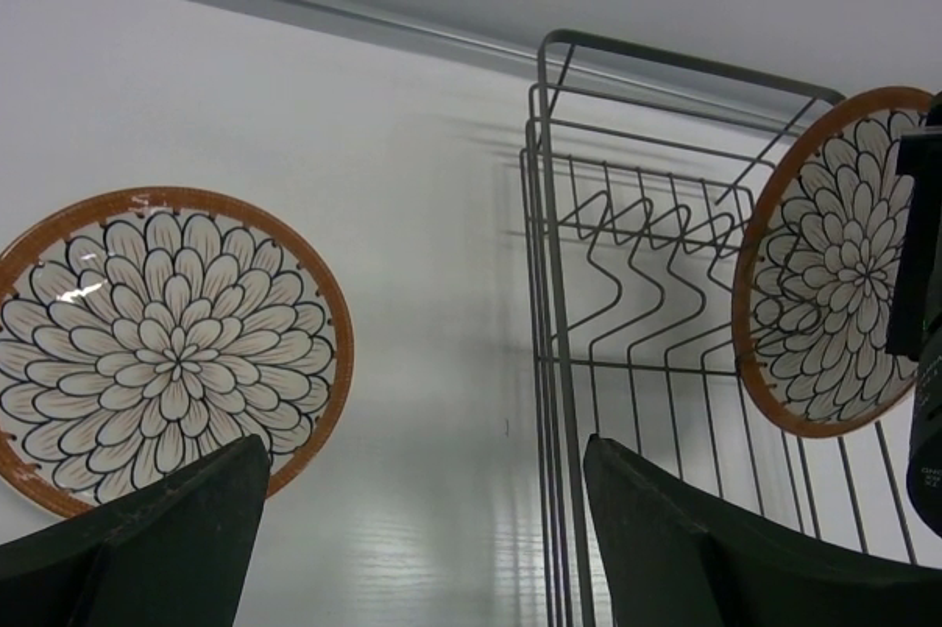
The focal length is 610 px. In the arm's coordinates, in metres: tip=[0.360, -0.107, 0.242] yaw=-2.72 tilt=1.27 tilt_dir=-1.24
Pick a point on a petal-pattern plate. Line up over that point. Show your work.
Petal-pattern plate: at (158, 323)
Going straight down, the gripper lands at: (328, 552)
Offset right in the picture: about -0.111 m
Offset up in the picture: about 0.129 m
Picture right, in the arm's axes = (cos(yaw), sin(yaw)) = (cos(-2.72), sin(-2.72)) = (-0.912, -0.409)
Picture up, in the arm's axes = (-sin(yaw), cos(yaw)) = (0.409, -0.912)
Move = offset right * picture right + offset up * picture up = -0.111 * (-0.912, -0.409) + 0.129 * (0.409, -0.912) = (0.154, -0.072) m
Goal = tip + move = (0.360, -0.107) + (0.154, -0.072) = (0.514, -0.179) m
Length of the move = sqrt(0.154^2 + (-0.072)^2) = 0.170 m
Lined up to begin with (within 0.02 m)? 0.170 >= 0.02, so no
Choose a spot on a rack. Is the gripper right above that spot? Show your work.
Rack: at (637, 198)
Going straight down, the gripper lands at: (328, 552)
Offset right in the picture: about 0.229 m
Offset up in the picture: about 0.283 m
Picture right, in the arm's axes = (cos(yaw), sin(yaw)) = (cos(-2.72), sin(-2.72)) = (-0.912, -0.409)
Picture up, in the arm's axes = (-sin(yaw), cos(yaw)) = (0.409, -0.912)
Move = offset right * picture right + offset up * picture up = 0.229 * (-0.912, -0.409) + 0.283 * (0.409, -0.912) = (-0.093, -0.352) m
Goal = tip + move = (0.360, -0.107) + (-0.093, -0.352) = (0.267, -0.459) m
Length of the move = sqrt((-0.093)^2 + (-0.352)^2) = 0.364 m
Lined up (within 0.02 m)? 0.364 >= 0.02, so no
